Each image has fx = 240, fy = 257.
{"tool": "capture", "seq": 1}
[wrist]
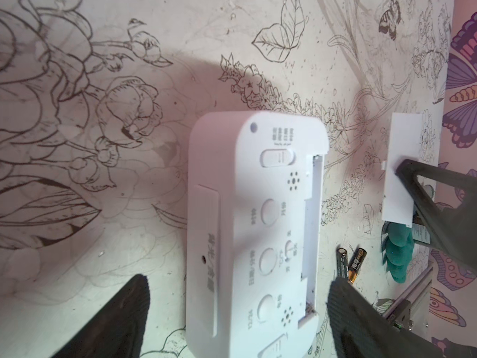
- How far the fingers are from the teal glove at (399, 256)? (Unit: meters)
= 0.351
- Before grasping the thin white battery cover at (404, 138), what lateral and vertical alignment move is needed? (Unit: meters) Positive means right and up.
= (0.150, 0.003)
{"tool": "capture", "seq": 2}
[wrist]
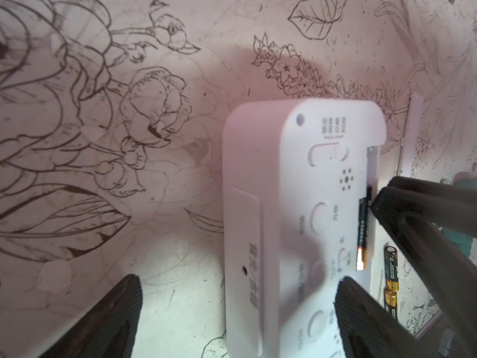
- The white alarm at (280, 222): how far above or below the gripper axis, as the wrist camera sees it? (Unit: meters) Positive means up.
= 0.029
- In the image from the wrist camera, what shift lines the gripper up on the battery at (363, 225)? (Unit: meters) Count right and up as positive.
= (0.063, 0.002)
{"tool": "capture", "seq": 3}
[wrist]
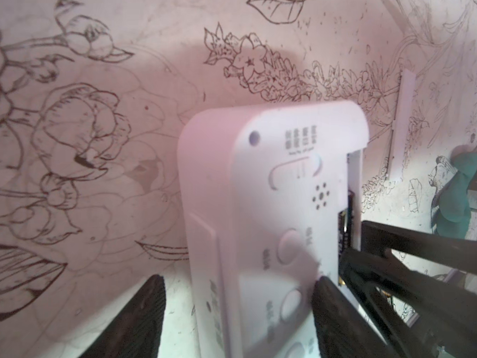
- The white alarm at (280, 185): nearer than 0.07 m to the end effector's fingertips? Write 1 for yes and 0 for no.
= 1
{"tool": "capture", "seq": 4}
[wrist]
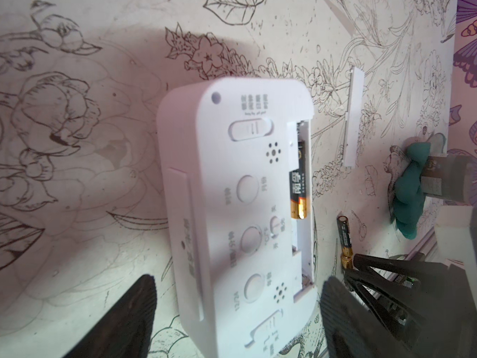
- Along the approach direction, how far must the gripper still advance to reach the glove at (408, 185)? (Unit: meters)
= 0.220
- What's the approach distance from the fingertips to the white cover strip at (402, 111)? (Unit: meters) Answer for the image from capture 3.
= 0.150
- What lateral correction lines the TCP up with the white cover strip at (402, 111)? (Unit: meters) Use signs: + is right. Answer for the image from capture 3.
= 0.150
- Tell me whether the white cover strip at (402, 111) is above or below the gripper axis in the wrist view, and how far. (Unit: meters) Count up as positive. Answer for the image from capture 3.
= 0.023
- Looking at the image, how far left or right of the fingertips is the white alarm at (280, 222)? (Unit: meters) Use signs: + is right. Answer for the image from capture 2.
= 0.014
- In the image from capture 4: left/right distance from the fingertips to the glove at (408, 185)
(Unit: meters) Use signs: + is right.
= 0.239
